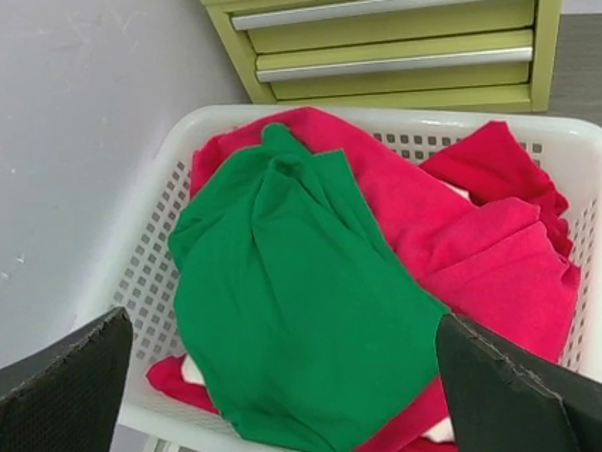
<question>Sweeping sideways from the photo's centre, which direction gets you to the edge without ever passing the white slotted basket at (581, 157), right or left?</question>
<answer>Left.</answer>
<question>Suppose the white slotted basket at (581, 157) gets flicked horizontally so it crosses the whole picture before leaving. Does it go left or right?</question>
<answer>Left.</answer>
